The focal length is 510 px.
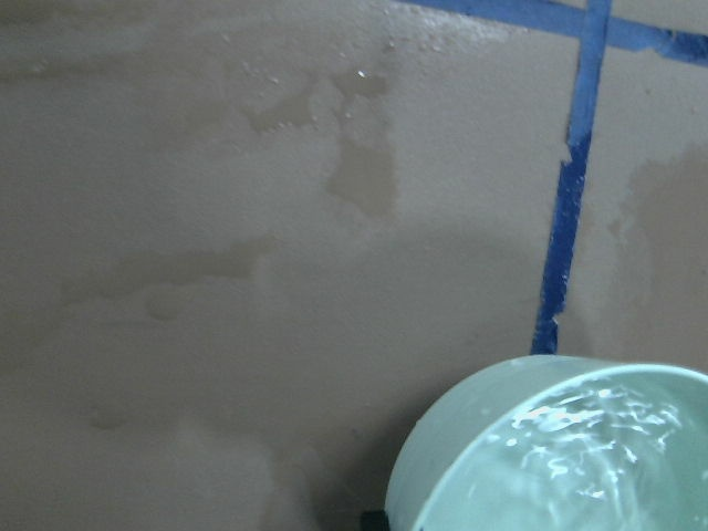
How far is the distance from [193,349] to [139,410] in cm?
2.5

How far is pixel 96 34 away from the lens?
14.1cm

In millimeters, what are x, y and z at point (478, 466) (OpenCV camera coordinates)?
(42, 66, 173)

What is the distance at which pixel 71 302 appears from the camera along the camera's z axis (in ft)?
0.489

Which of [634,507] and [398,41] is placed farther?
[634,507]

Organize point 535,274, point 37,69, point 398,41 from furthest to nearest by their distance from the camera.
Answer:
point 535,274 > point 398,41 > point 37,69

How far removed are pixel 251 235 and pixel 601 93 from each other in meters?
0.128

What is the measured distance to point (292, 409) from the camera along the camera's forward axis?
0.551ft

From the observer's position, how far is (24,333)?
0.484 ft

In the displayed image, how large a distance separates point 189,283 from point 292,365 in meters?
0.041

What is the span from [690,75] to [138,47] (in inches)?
7.32

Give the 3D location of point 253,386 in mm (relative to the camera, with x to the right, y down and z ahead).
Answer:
(-32, 38, 164)

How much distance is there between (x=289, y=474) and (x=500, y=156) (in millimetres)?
127

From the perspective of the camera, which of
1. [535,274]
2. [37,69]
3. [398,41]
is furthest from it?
[535,274]

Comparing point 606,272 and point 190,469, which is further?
point 606,272

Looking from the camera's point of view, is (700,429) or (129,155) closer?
(129,155)

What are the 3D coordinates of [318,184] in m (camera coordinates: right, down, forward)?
(-0.011, -0.026, 0.160)

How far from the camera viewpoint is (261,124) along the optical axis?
15.4cm

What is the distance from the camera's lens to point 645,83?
18.0 cm

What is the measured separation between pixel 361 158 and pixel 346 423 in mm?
87

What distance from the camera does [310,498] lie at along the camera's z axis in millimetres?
174

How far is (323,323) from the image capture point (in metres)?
0.166

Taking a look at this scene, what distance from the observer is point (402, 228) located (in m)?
0.168
